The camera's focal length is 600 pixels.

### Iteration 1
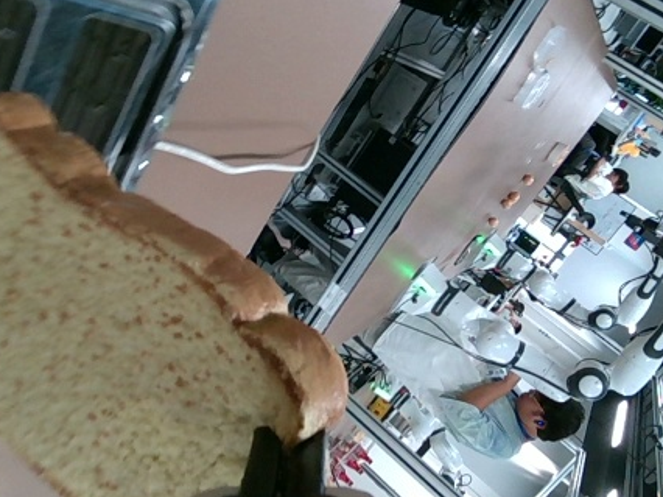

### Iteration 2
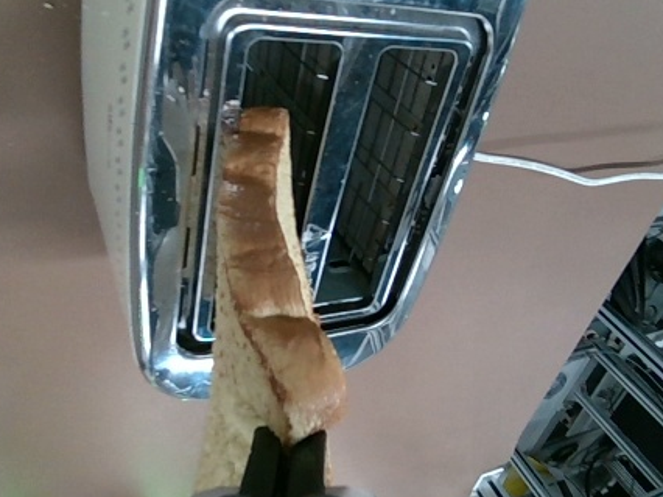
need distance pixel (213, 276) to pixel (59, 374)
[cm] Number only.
31.2

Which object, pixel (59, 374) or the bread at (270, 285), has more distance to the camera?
pixel (59, 374)

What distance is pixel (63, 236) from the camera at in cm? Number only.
41.9

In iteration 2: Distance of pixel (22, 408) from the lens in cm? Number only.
50.2

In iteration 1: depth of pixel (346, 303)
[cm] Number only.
169.4

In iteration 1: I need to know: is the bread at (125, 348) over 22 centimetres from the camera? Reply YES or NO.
NO.

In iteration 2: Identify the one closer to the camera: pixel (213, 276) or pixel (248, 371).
pixel (248, 371)

